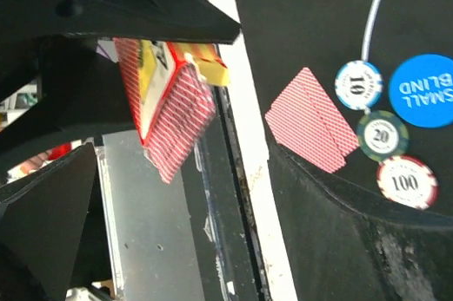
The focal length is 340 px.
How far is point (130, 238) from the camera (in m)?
0.748
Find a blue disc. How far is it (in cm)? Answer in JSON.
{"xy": [429, 84], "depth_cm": 22.9}
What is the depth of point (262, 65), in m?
0.374
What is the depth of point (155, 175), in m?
0.624
